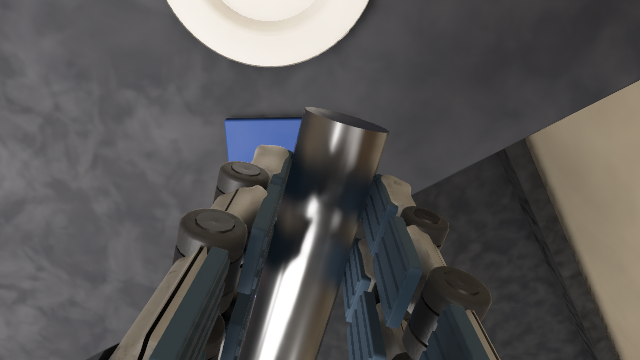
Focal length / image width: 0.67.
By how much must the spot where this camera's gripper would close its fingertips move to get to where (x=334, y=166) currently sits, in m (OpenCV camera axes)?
(0.006, -0.027, -0.003)

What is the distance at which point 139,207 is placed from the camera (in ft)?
1.248

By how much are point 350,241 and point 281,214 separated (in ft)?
0.090

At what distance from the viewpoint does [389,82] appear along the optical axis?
13.34 inches

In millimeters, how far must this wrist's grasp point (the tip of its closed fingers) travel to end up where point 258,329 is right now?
47

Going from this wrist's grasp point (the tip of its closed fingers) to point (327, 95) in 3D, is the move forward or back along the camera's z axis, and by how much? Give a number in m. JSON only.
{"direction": "forward", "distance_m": 0.195}

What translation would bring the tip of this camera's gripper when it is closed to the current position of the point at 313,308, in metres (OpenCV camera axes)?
(-0.002, 0.026, 0.013)

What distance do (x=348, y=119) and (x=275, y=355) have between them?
0.308 ft

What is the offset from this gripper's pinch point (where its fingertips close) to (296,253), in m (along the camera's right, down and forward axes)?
(-0.008, 0.004, 0.007)

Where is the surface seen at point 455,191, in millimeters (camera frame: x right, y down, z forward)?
(381, 32, 1214)

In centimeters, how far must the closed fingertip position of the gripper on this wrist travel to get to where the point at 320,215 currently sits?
1.0

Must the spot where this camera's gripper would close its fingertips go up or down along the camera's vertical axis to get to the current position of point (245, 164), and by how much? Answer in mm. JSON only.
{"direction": "up", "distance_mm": 27}

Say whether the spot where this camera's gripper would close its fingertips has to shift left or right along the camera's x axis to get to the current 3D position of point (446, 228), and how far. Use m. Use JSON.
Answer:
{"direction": "right", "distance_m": 0.038}

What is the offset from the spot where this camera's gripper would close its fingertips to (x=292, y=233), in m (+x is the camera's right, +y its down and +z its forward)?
(-0.009, -0.003, 0.007)

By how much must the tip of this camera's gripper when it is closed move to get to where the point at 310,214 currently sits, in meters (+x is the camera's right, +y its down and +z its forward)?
(-0.002, -0.010, 0.002)

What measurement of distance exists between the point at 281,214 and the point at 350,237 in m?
0.027

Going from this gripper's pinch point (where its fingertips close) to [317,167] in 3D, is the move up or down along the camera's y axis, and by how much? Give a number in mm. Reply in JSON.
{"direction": "up", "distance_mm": 26}

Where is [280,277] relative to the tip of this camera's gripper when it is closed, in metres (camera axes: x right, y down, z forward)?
(-0.014, 0.014, 0.011)

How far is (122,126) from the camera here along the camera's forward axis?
354mm

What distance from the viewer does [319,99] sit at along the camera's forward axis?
34.4 centimetres
